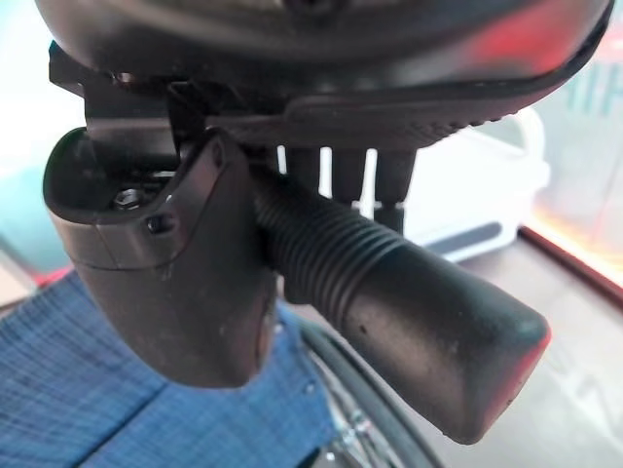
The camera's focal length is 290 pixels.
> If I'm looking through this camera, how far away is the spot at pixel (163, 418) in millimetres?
Close to 163 millimeters.
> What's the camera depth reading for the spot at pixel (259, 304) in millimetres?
About 91 millimeters.
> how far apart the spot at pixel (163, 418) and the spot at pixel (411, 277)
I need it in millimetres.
About 167 millimeters.
